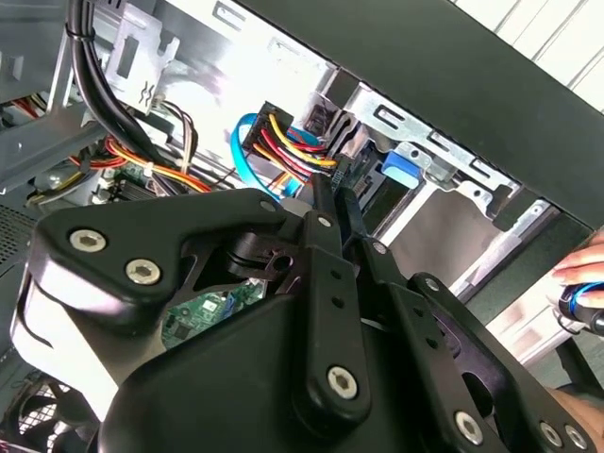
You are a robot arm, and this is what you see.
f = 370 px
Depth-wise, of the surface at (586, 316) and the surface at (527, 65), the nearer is the surface at (527, 65).
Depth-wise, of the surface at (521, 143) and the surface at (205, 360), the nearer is the surface at (205, 360).
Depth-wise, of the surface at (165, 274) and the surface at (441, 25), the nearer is the surface at (165, 274).
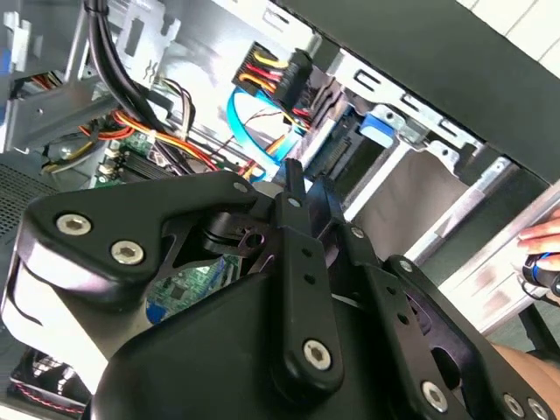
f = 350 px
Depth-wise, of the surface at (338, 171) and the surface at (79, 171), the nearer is the surface at (338, 171).
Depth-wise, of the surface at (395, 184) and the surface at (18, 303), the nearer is the surface at (18, 303).
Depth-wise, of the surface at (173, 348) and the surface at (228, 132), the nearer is the surface at (173, 348).
